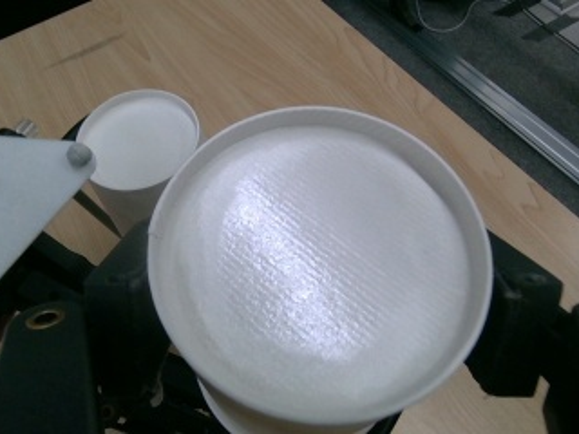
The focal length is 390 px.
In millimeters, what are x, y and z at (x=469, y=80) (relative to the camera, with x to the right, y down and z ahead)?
(527, -401, 1174)

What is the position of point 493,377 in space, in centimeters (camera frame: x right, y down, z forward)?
(3.9, 3.0, 7.6)

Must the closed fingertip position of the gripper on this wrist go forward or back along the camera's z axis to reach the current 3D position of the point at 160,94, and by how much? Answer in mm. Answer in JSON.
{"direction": "forward", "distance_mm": 68}

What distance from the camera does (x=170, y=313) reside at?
69 mm

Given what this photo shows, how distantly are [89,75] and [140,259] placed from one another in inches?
15.34

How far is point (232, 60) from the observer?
39.3cm

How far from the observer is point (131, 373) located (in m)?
0.070

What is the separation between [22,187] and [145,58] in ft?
1.180

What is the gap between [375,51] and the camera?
0.399 meters

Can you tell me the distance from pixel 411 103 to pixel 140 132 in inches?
10.79

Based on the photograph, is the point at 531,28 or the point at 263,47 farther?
the point at 531,28

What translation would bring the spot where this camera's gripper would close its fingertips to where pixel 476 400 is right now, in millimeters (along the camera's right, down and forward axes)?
(118, 113, 147)

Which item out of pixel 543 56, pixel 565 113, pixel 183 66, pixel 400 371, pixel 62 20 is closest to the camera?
pixel 400 371

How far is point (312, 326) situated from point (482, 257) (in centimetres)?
3.5

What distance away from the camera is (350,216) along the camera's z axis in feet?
0.261

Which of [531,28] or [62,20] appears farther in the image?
[531,28]

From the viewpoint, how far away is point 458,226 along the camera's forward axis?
0.080 meters

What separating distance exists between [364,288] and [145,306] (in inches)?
1.58

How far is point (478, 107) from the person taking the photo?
1.157 meters

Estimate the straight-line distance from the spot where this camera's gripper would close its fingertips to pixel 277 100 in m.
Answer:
0.283

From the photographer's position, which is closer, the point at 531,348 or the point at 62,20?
the point at 531,348

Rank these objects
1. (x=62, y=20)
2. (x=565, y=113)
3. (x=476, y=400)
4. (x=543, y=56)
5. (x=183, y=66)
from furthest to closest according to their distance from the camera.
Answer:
(x=543, y=56) → (x=565, y=113) → (x=62, y=20) → (x=183, y=66) → (x=476, y=400)

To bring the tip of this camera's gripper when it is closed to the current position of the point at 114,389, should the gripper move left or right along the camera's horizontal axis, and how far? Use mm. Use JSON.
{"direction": "left", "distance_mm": 36}

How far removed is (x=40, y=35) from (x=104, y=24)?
2.72 inches

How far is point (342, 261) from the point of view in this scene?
0.076 meters

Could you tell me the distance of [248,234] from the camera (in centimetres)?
7.7

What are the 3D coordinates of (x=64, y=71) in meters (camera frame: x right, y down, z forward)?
(-0.230, -0.149, 0.389)
